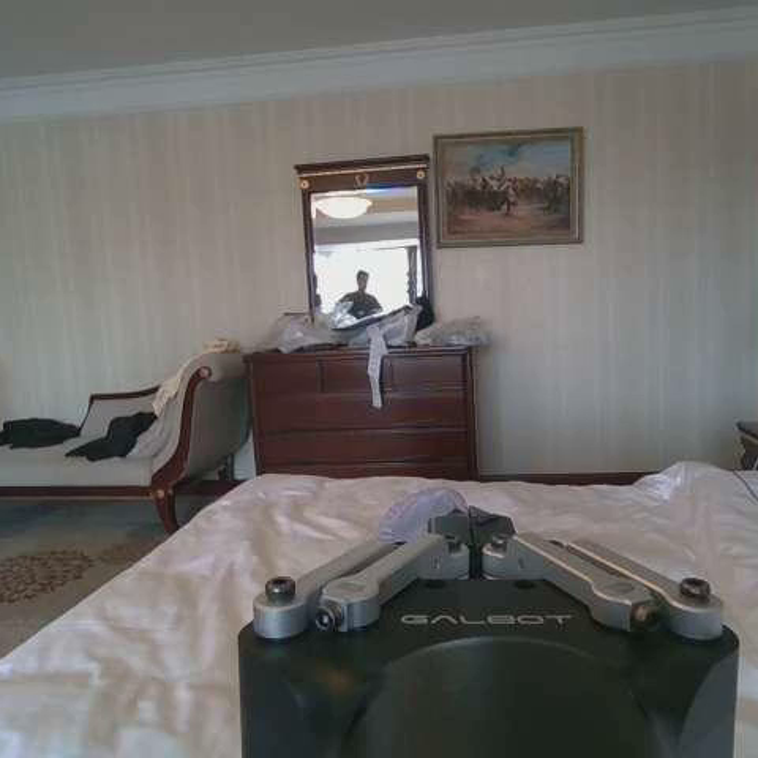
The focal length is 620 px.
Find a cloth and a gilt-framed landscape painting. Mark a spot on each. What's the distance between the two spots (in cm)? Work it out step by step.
Cloth: at (22, 433), depth ≈ 364.5 cm
Gilt-framed landscape painting: at (507, 185), depth ≈ 340.9 cm
Difference across the image ≈ 316.9 cm
Depth difference = 364.5 − 340.9 = 23.6 cm
Distance = √(difference across the image² + depth difference²) = √(316.9² + 23.6²) = 317.8 cm
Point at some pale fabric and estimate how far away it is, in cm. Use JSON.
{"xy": [131, 675], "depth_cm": 80.0}
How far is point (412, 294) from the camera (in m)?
3.508
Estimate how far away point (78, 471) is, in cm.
309.5
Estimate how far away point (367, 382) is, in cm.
313.5
